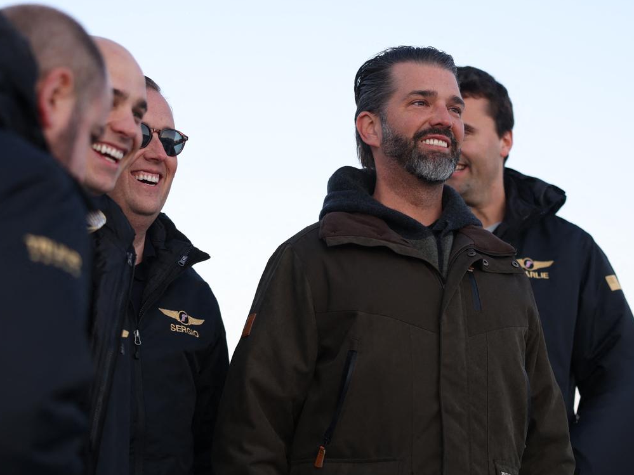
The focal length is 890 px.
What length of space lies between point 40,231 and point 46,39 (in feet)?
1.93

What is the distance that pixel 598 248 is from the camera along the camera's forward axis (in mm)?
5848

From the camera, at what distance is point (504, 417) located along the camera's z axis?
4245 mm

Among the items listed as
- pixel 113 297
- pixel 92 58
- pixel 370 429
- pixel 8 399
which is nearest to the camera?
pixel 8 399

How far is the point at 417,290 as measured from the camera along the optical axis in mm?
4250

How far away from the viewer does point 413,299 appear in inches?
166

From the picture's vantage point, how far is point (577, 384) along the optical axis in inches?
223

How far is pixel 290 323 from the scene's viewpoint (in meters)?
4.30

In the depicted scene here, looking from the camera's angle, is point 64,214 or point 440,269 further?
point 440,269

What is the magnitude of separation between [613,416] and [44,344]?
435cm

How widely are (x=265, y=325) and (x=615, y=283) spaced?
259cm

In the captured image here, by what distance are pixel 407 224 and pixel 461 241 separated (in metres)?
0.29

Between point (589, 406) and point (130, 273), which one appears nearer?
point (130, 273)

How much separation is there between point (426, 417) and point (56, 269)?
2.50 m

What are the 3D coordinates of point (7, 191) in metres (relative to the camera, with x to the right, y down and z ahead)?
(-0.65, -0.10, 1.86)

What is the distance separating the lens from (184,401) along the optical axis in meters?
4.33

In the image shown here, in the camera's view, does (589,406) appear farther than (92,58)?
Yes

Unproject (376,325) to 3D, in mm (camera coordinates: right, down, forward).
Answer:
(275, 411, 4132)

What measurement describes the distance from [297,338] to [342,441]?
55 cm

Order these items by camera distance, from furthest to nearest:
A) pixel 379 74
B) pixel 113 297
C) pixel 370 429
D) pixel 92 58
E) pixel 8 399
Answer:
pixel 379 74 → pixel 370 429 → pixel 113 297 → pixel 92 58 → pixel 8 399

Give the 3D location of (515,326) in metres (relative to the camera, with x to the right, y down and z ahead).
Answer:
(1.00, 0.45, 4.45)

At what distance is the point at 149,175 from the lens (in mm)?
4832

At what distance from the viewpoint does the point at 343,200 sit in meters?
4.69
